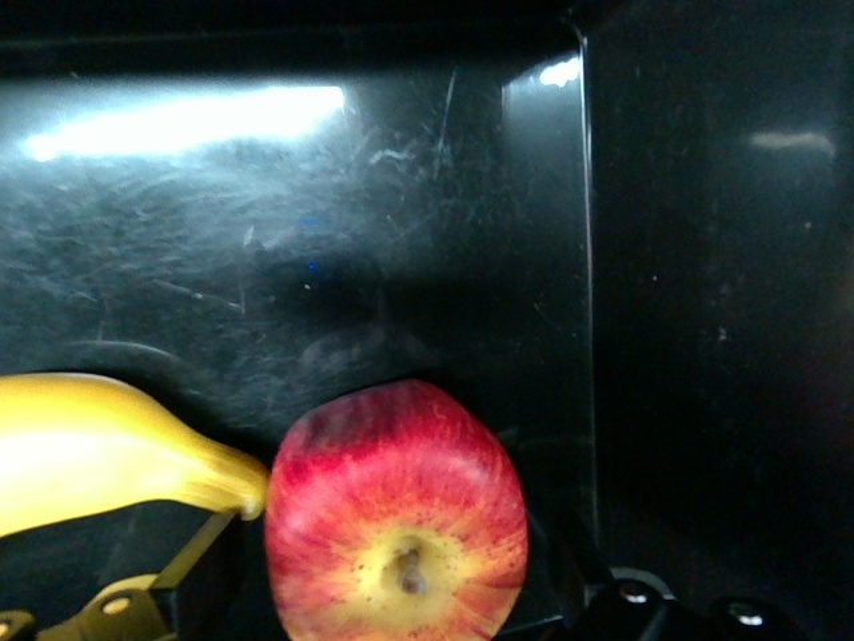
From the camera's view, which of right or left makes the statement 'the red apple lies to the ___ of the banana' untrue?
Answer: left
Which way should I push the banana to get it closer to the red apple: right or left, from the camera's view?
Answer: right
